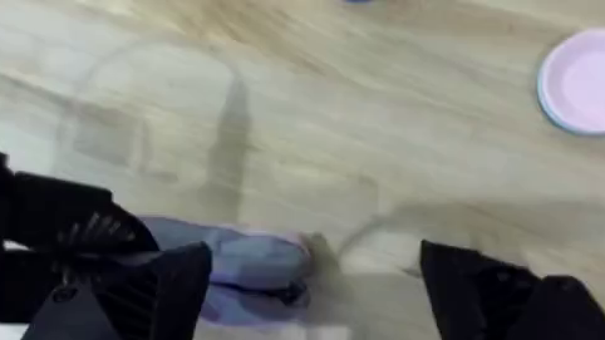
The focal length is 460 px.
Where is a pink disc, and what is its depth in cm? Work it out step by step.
Position in the image: (600, 70)
Opposite edges: (599, 29), (599, 133)
Span in the image = 133 - 29 = 104 px
Actual span ≈ 7.9 cm
Depth = focal length * actual span / span in the image = 460 * 7.9 / 104 = 34.9 cm
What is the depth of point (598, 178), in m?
0.35
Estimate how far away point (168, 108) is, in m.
0.42
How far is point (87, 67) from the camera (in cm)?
44.3
